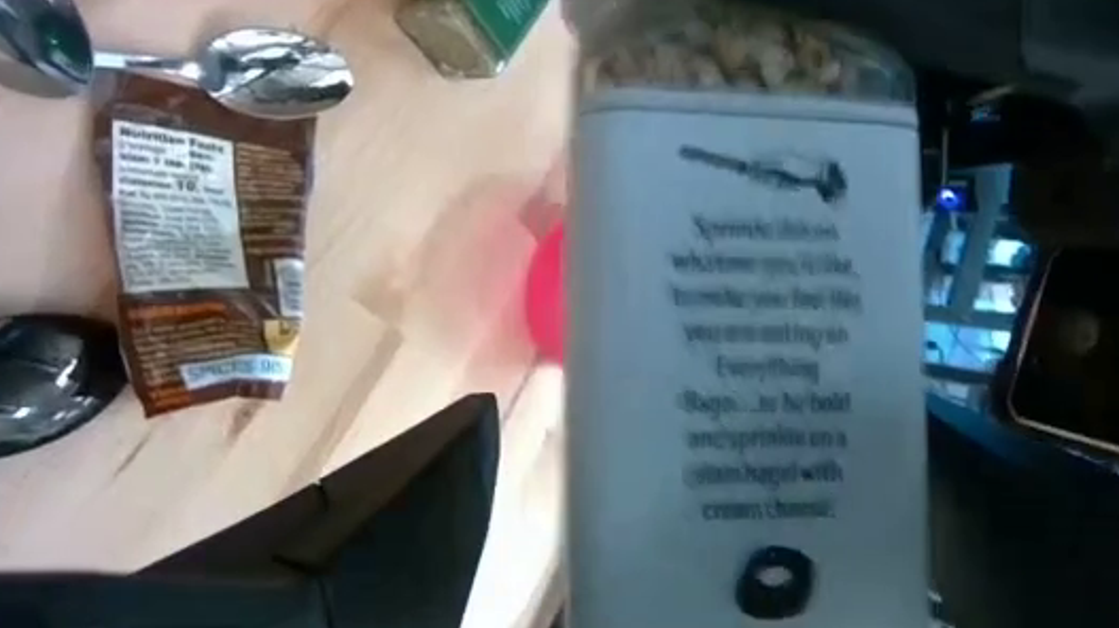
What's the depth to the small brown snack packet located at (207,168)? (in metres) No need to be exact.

0.26 metres

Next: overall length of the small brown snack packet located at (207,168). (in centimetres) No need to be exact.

12 centimetres

